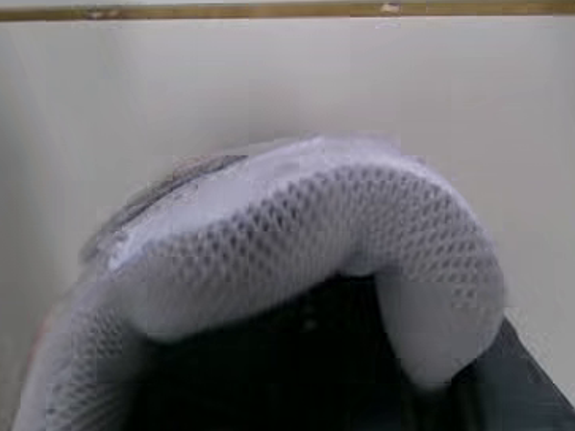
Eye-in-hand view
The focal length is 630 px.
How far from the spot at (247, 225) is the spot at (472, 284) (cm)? 2.3 centimetres
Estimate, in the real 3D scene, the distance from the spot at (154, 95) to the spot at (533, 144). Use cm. 5.8 centimetres
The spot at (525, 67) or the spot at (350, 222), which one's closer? The spot at (350, 222)
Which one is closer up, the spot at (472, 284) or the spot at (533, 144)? The spot at (472, 284)
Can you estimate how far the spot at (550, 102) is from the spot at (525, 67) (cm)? 0.7 centimetres
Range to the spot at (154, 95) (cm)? 10.0 centimetres
